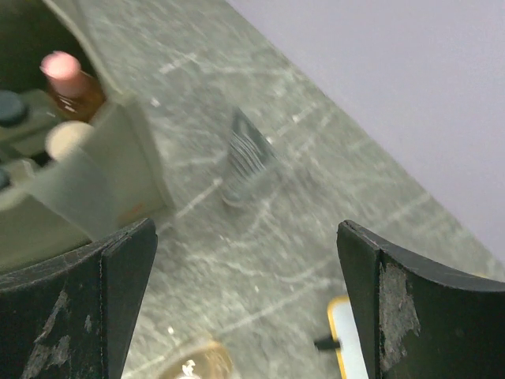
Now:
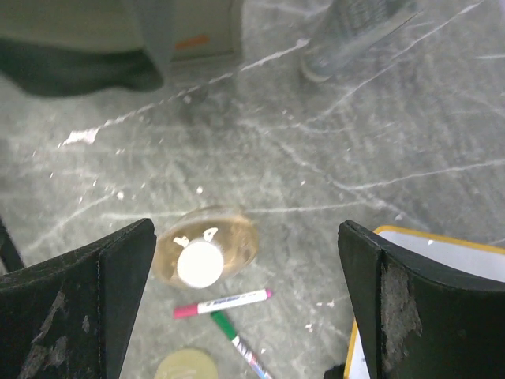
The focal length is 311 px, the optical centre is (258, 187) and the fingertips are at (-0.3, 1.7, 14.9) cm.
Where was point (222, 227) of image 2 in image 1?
[197, 357]
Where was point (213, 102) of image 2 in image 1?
[161, 250]
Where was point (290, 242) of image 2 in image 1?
[265, 345]
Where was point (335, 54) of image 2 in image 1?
[245, 182]
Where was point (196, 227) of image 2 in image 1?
[175, 366]
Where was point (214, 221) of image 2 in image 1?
[189, 354]
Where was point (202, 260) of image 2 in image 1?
out of view
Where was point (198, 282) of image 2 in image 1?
out of view
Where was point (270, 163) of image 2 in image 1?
[224, 283]
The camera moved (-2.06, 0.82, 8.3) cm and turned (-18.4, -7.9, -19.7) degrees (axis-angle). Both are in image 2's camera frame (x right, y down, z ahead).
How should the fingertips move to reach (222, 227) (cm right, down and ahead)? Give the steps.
In image 1: (197, 357)
Lens distortion: small
Corrected for the turn = (197, 357) rotated by (18.4, 7.9, 19.7) degrees = (213, 223)
Parallax in x = 213 - 222 = -9 px, too small to triangulate
Depth by eye ≈ 24.4 cm
Right of the camera = (x - centre x) × depth / focal length = (222 - 258) × 24.4 / 311 = -2.8 cm
Down from the camera = (y - centre y) × depth / focal length = (227 - 187) × 24.4 / 311 = 3.1 cm
From the fingertips = (right, down, depth) - fingertips = (-2.8, 3.1, 24.4) - (-0.3, 1.7, 14.9) = (-2.5, 1.4, 9.5) cm
If I closed now, would that point be between the fingertips? no
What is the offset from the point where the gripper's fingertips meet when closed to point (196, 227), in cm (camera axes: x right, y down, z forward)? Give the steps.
In image 1: (175, 366)
Lens distortion: small
Corrected for the turn = (175, 366) rotated by (18.4, 7.9, 19.7) degrees = (193, 223)
Parallax in y = 223 - 227 = -4 px, too small to triangulate
Depth by eye ≈ 24.1 cm
Right of the camera = (x - centre x) × depth / focal length = (196 - 258) × 24.1 / 311 = -4.8 cm
Down from the camera = (y - centre y) × depth / focal length = (227 - 187) × 24.1 / 311 = 3.1 cm
From the fingertips = (right, down, depth) - fingertips = (-4.8, 3.1, 24.1) - (-0.3, 1.7, 14.9) = (-4.5, 1.4, 9.2) cm
If I closed now, would that point be between the fingertips? no
